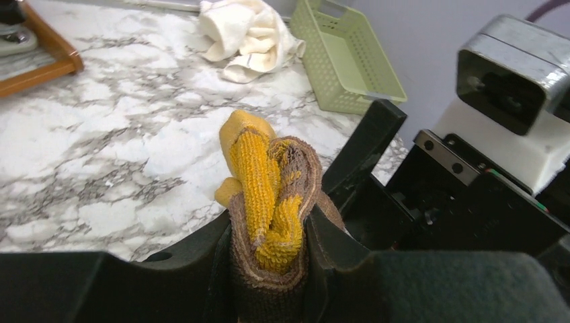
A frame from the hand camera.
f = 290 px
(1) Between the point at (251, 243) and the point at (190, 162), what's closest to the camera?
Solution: The point at (251, 243).
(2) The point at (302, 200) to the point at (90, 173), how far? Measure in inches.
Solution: 13.3 in.
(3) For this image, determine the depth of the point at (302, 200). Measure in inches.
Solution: 4.4 in.
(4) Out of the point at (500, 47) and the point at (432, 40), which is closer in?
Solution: The point at (500, 47).
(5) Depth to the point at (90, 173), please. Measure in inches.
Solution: 13.7 in.
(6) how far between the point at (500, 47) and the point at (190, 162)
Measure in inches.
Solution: 14.9 in.
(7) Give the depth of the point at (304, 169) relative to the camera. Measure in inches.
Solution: 4.9 in.
